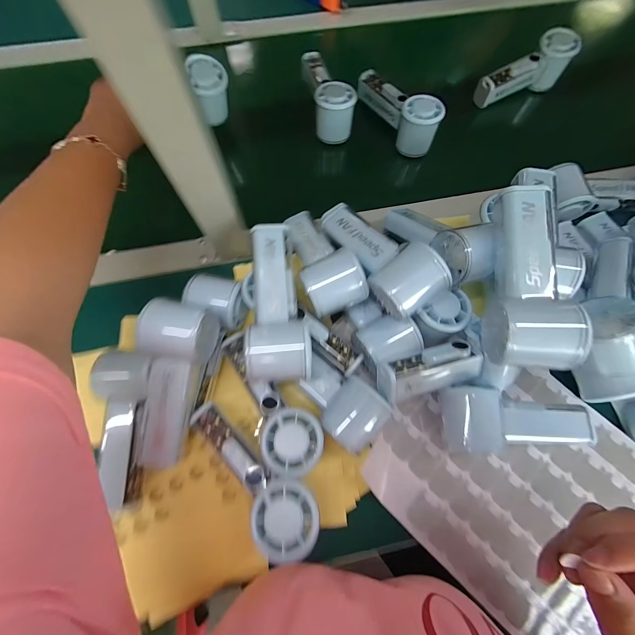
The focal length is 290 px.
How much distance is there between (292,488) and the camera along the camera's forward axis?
0.828ft

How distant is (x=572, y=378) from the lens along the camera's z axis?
0.333 m

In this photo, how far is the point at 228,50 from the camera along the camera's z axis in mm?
573

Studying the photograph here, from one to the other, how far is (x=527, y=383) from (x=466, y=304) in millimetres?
127

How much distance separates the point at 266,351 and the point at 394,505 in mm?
205

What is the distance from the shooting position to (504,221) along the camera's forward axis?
0.258 meters

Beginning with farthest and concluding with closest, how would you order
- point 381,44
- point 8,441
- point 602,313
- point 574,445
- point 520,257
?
point 381,44, point 574,445, point 602,313, point 520,257, point 8,441

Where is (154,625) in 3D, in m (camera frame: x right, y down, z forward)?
(-0.153, 0.287, 0.275)

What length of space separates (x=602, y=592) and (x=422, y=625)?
124 mm

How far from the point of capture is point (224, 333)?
0.324 meters

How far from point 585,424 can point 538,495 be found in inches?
3.41

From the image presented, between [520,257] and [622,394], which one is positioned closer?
[520,257]

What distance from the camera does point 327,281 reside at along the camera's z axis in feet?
0.920

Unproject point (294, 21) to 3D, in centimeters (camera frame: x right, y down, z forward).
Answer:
(-4.1, -52.9, 52.7)

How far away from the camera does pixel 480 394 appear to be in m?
0.291

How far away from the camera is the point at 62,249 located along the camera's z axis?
8.36 inches

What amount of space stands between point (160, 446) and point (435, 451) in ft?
0.911

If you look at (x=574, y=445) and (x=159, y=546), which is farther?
(x=574, y=445)

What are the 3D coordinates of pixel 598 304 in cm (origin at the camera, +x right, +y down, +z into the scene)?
(26.6, -1.2, 27.8)

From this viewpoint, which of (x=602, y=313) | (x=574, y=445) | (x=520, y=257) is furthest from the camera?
(x=574, y=445)

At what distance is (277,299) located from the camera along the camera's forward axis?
0.281m

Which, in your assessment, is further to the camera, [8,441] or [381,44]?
[381,44]

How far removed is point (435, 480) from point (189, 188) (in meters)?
0.375
